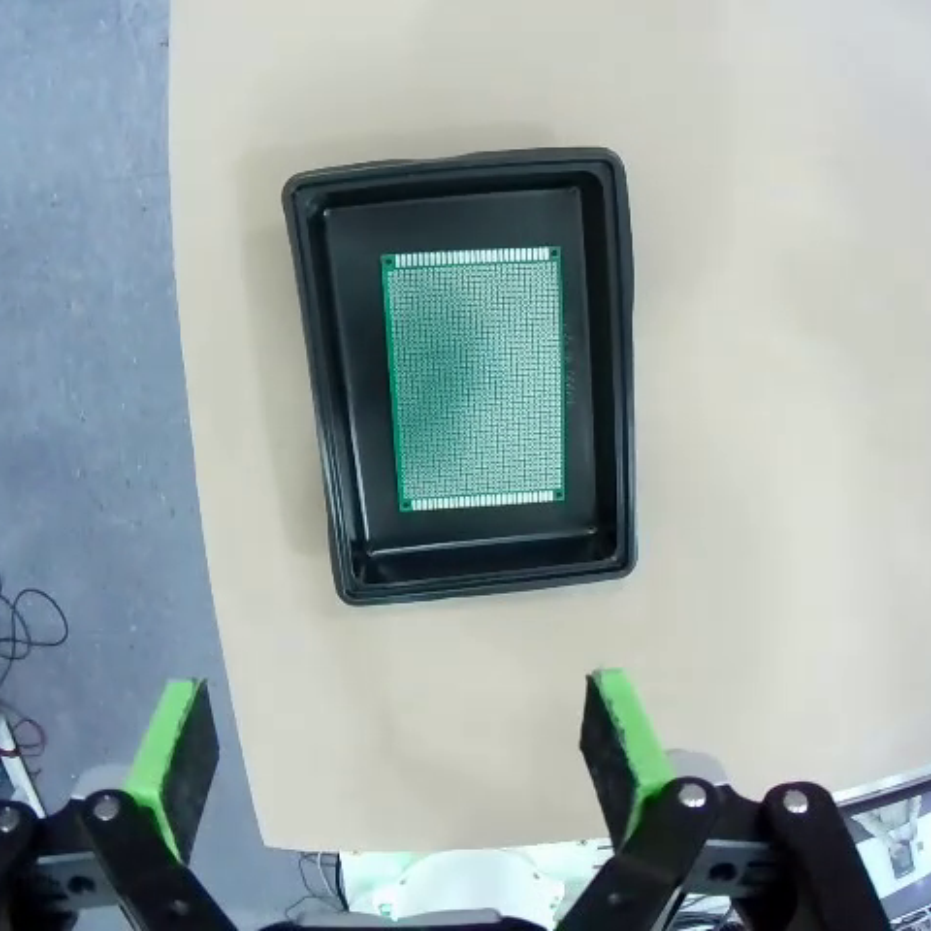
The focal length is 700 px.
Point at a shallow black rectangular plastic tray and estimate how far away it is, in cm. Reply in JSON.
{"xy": [352, 214], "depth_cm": 29.1}
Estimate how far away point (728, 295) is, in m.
0.300
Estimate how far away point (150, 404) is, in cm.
121.6
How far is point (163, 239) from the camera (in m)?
1.121
